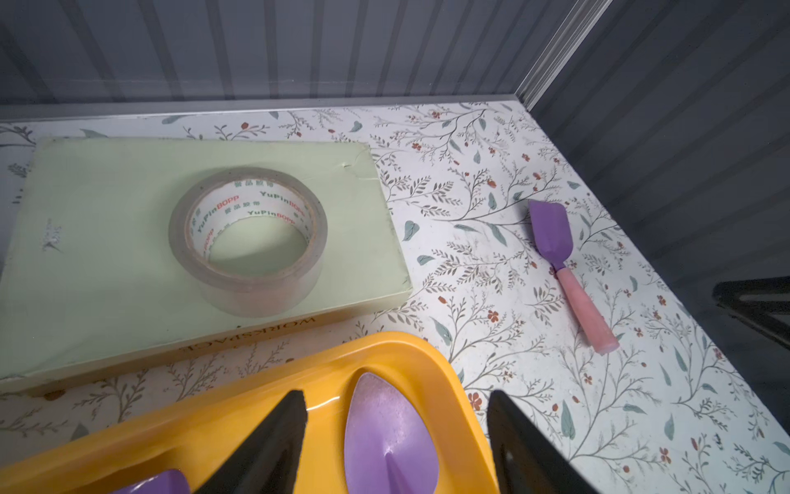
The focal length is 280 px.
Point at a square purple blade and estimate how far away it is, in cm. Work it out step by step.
Location: (549, 215)
Endpoints: (546, 202), (558, 268)
Span in pixels = sqrt((558 - 546)^2 + (268 - 202)^2) = 67 px
Actual span ≈ 9.1 cm
Distance = focal length * actual span / span in pixels = 280 * 9.1 / 67 = 38.0 cm
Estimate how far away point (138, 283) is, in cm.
19.2
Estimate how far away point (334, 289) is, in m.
0.233
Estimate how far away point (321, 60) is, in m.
0.381
